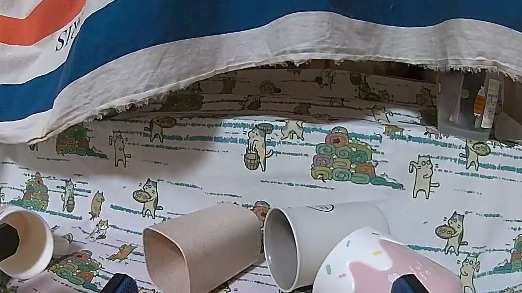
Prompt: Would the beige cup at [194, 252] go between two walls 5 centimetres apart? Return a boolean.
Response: false

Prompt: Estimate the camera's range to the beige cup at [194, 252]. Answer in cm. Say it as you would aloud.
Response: twenty-five centimetres

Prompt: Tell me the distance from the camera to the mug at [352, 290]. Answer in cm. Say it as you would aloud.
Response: nineteen centimetres

